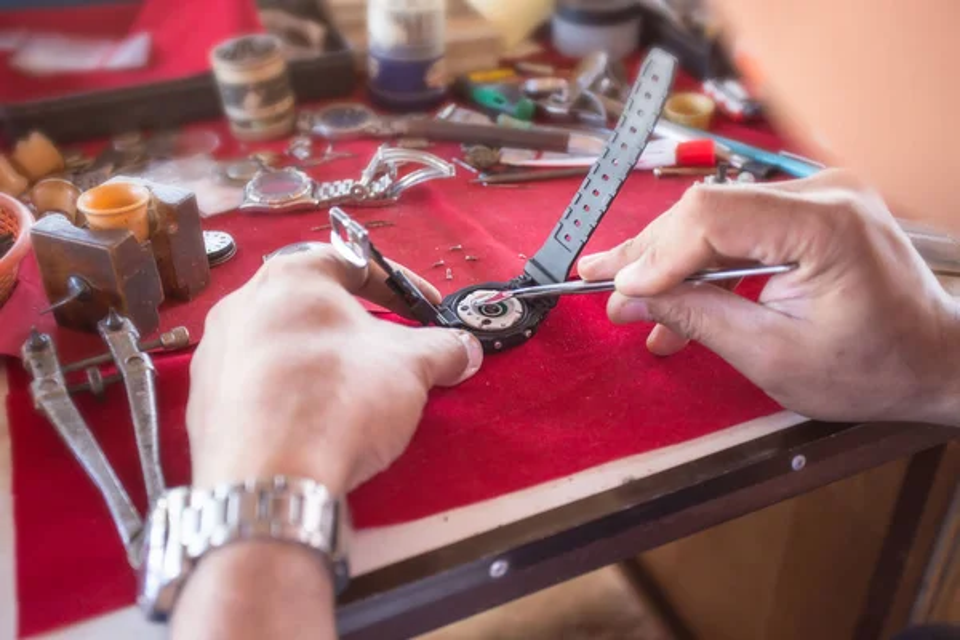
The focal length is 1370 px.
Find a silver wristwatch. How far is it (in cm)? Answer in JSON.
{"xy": [237, 522], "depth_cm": 40.7}
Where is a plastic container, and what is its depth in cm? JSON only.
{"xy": [255, 87], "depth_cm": 66.2}
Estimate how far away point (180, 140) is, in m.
0.685
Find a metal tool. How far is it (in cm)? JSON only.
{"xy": [610, 284], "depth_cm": 50.9}
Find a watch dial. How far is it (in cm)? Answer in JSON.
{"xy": [488, 312], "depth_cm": 52.7}
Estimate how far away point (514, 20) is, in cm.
77.1
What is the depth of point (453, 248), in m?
0.584
